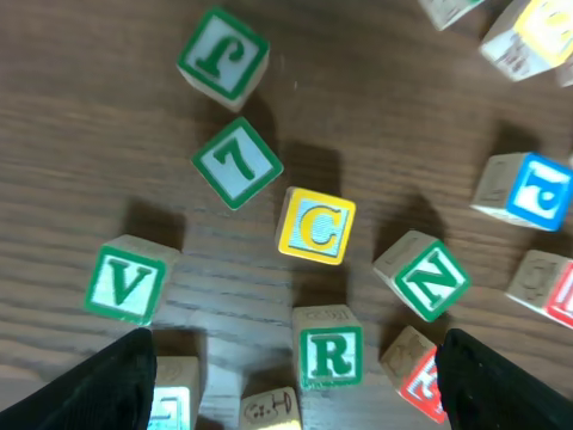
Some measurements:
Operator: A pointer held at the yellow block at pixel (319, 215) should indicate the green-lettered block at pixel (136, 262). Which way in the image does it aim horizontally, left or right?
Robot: left
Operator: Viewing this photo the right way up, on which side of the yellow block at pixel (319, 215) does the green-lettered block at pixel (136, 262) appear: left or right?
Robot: left
